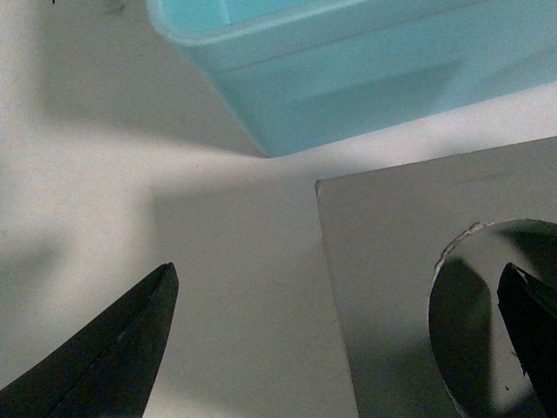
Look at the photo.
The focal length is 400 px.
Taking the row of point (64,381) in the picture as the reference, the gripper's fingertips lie above it.
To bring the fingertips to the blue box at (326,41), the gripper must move 0.0 cm to the left, 4.9 cm up and 3.5 cm forward.
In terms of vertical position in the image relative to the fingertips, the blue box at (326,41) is further up.
